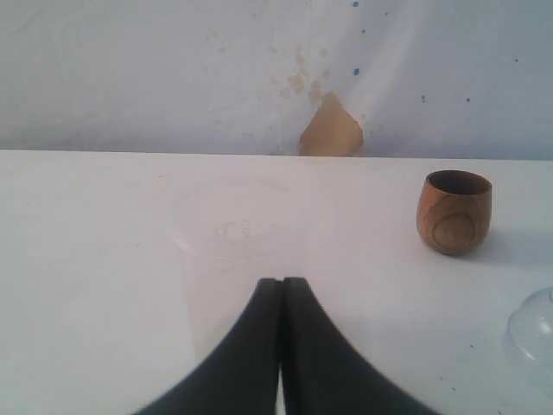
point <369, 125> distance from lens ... 77 cm
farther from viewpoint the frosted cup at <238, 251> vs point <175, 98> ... point <175, 98>
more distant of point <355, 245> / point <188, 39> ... point <188, 39>
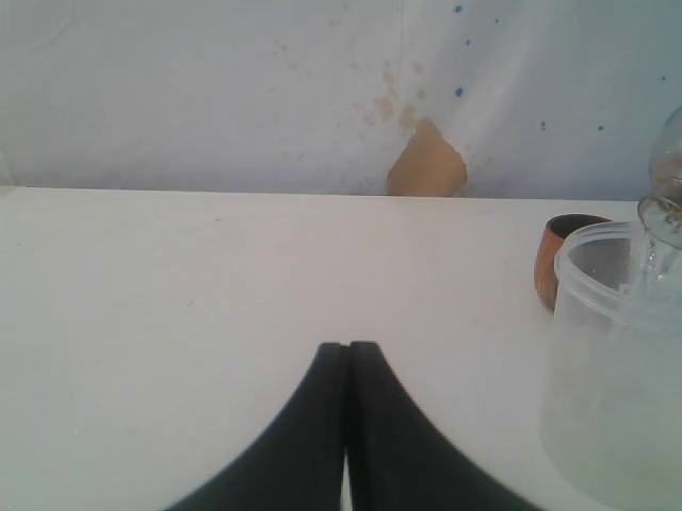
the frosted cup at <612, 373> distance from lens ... 26 cm
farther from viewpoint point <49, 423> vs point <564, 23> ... point <564, 23>
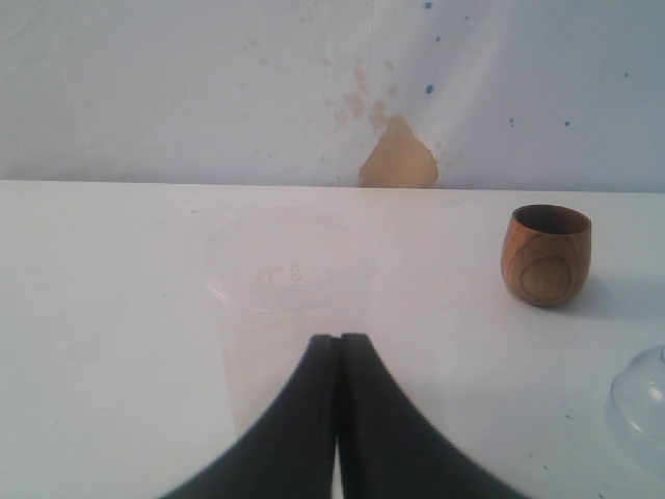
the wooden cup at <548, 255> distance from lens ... 44 cm
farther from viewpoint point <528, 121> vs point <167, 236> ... point <528, 121>
